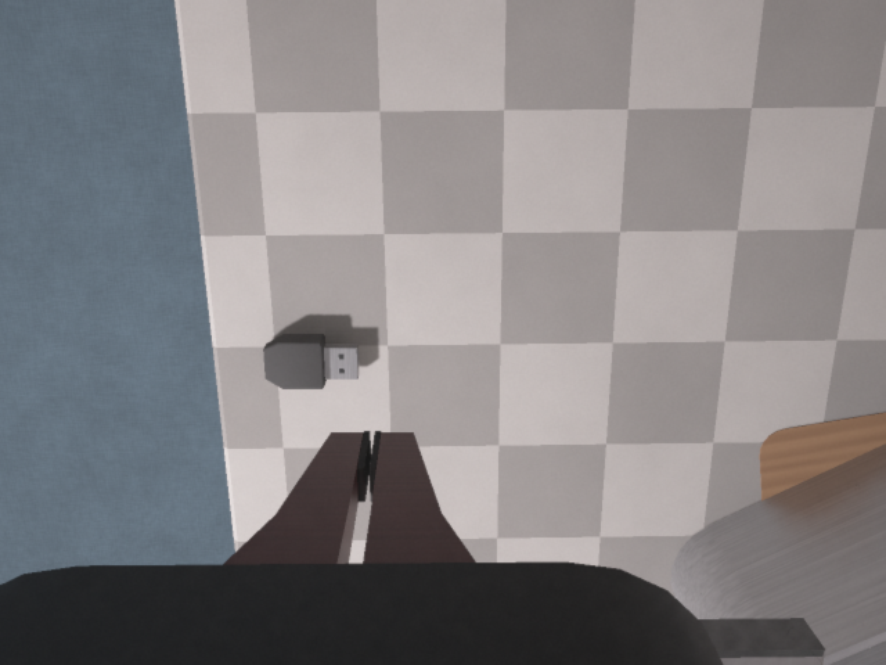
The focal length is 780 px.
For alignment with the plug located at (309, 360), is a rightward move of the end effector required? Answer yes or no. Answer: no
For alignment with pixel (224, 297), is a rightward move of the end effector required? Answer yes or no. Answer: no
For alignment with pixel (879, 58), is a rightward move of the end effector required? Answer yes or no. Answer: yes
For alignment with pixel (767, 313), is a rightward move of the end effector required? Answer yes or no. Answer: yes
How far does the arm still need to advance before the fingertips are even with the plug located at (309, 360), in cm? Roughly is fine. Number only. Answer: 13
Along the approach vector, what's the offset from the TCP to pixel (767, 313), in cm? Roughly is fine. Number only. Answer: 13
